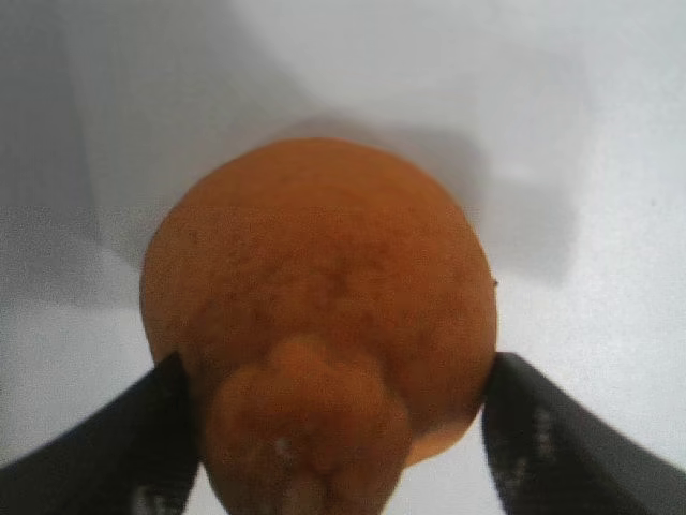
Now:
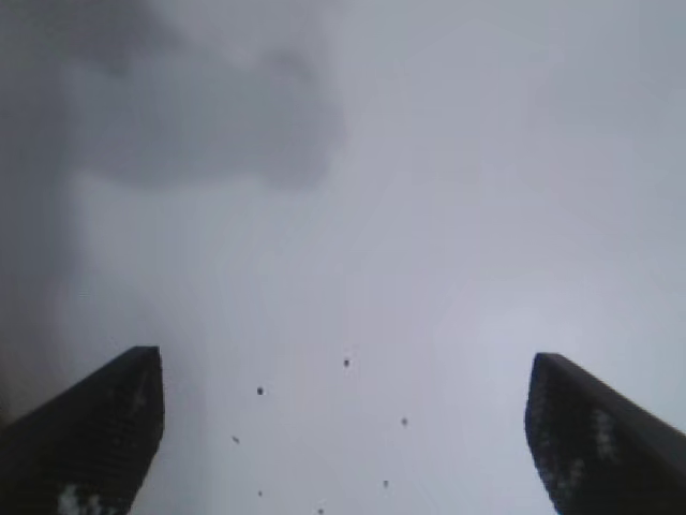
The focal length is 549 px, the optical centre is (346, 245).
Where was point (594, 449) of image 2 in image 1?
on the gripper
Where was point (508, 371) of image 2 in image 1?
out of view
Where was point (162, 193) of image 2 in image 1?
out of view
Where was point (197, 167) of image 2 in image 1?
out of view
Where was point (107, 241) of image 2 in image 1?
out of view
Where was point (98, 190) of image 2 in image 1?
out of view
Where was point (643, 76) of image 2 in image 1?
out of view
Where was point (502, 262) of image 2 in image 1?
out of view
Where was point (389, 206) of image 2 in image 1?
out of view
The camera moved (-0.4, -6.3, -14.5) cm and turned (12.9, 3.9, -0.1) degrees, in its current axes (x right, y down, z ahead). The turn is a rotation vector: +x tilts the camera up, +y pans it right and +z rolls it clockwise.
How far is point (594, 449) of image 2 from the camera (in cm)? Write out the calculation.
Match in image 1: it moves with the camera, so can't triangulate
Estimated depth ~ 9.5 cm
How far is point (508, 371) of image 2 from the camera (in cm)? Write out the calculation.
Match in image 1: out of view, so can't triangulate
Estimated depth ~ 28.8 cm
